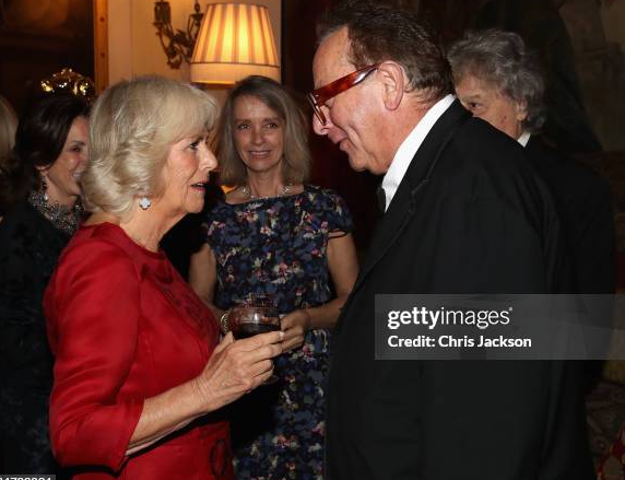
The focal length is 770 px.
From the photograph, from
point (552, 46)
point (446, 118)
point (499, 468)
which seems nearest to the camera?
point (499, 468)

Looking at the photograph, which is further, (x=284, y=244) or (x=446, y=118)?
(x=284, y=244)

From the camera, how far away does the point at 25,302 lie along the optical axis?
296 centimetres

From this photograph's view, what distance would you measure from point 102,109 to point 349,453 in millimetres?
1144

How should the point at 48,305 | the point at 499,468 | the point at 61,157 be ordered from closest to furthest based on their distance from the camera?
1. the point at 499,468
2. the point at 48,305
3. the point at 61,157

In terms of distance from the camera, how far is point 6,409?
120 inches

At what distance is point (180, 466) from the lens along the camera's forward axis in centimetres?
210

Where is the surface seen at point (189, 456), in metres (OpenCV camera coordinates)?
(-0.34, 0.59, 2.12)

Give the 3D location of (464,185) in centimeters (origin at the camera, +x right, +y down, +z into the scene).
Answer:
(31, -11, 155)

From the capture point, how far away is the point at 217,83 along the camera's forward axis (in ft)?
17.9

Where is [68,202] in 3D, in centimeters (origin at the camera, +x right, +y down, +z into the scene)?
(-104, -16, 329)

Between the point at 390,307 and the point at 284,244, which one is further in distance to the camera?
the point at 284,244

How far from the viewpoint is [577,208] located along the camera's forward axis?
9.64 ft

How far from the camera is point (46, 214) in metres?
3.18

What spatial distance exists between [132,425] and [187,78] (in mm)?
5298

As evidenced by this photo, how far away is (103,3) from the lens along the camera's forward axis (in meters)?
6.68

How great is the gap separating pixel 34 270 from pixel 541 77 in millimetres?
2121

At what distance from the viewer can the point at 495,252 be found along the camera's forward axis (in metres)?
1.47

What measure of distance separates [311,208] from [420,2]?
2015mm

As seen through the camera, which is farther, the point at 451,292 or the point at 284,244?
the point at 284,244

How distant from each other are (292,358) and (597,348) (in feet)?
4.98

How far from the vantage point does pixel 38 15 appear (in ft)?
20.9

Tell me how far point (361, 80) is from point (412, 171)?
0.27 metres
